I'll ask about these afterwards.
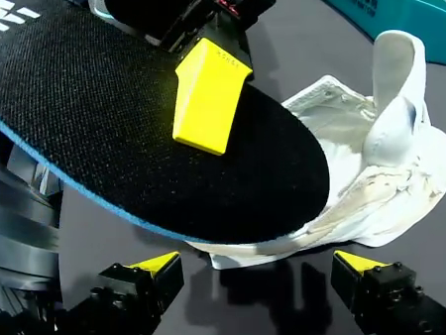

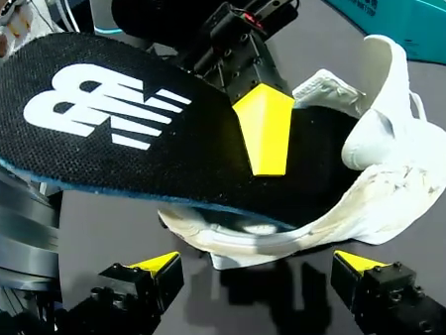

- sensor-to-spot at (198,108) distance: 8.3 cm
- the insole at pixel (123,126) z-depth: 6.1 cm
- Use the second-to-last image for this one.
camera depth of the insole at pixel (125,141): 5.7 cm
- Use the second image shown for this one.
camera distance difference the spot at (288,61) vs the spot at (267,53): 18.8 cm
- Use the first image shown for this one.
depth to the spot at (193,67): 7.1 cm
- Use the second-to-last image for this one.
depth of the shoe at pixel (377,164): 7.7 cm
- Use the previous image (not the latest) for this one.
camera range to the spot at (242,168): 8.2 cm
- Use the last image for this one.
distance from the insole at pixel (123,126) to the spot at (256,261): 15.3 cm
